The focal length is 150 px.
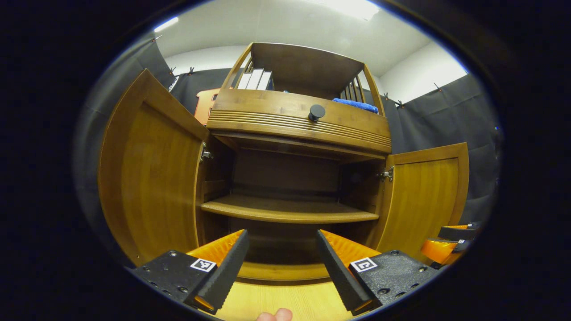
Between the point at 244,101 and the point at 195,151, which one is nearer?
the point at 195,151

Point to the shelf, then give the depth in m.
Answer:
[289,211], 0.408 m

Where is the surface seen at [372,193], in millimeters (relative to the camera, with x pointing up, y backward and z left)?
(-115, -404, -293)

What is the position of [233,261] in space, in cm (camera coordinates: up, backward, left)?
(-9.4, -8.8, 4.3)

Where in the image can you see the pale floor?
[285,302]

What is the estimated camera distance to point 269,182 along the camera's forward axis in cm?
64.3

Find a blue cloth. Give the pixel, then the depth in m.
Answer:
[355,104], 0.399 m

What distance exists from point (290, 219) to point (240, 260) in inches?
9.20

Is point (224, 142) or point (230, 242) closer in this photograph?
point (230, 242)

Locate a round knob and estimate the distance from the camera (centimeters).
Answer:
(317, 111), 31.0 centimeters

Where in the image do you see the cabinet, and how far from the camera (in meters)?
(294, 133), 0.332 meters

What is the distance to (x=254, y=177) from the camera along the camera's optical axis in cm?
63.8

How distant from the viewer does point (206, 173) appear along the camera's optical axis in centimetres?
34.9

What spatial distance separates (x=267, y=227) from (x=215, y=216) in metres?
0.297

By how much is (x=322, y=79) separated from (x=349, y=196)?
72.8 cm

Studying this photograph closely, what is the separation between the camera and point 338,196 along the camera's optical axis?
65.1 cm

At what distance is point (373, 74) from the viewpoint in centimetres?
140.5

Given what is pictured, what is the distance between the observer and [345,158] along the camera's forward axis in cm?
58.0

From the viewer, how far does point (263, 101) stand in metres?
0.341

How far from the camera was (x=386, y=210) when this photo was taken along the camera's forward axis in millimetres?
312

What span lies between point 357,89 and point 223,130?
0.694 meters

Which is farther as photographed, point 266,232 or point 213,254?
point 266,232
